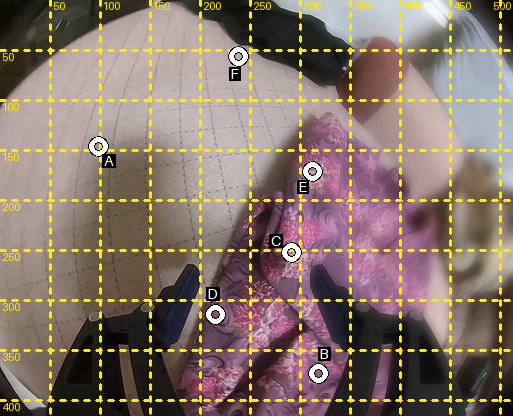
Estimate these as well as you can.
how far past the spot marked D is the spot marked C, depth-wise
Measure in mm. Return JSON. {"answer_mm": 25}
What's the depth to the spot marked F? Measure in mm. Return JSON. {"answer_mm": 269}
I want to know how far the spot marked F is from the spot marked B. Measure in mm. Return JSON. {"answer_mm": 490}
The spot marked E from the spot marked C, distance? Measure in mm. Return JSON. {"answer_mm": 93}
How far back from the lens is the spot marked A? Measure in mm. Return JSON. {"answer_mm": 151}
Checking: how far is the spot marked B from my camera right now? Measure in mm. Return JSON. {"answer_mm": 162}
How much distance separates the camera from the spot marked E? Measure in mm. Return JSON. {"answer_mm": 201}
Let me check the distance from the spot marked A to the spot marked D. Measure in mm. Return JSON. {"answer_mm": 203}
